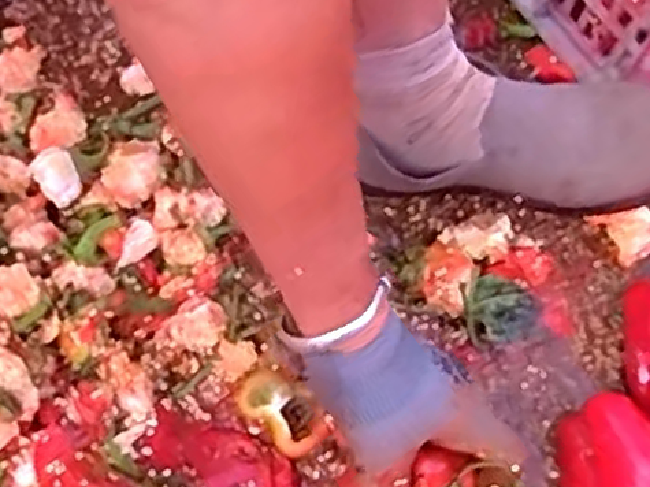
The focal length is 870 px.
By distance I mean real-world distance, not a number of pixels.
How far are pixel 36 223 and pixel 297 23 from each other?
13.01 inches

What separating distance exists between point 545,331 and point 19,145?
375 millimetres

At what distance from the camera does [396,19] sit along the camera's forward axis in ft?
1.533

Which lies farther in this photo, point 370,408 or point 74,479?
point 74,479

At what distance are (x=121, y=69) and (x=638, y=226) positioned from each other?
1.241 ft

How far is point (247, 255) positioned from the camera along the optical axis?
23.33 inches

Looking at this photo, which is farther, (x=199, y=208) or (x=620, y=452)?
(x=199, y=208)

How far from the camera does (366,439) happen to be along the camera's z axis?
1.442 feet

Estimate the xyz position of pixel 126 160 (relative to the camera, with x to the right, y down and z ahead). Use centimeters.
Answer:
(-13.3, -5.5, 57.7)

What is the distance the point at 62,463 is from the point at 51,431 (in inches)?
0.81

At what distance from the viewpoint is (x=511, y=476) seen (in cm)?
47.8

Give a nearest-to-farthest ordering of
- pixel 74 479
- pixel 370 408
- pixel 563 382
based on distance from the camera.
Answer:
pixel 370 408 → pixel 74 479 → pixel 563 382

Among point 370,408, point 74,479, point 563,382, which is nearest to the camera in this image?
point 370,408

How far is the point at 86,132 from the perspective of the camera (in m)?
0.610

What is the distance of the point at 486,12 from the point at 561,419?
311 millimetres

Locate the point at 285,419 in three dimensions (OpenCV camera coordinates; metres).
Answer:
(-0.026, 0.111, 0.540)

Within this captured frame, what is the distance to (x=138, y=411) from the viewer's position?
535mm

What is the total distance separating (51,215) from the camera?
587 mm

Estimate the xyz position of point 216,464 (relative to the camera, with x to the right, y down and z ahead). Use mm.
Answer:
(-68, 139, 537)

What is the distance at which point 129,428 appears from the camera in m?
0.532

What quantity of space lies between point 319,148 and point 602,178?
0.726 feet

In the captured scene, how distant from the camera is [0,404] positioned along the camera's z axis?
472 mm
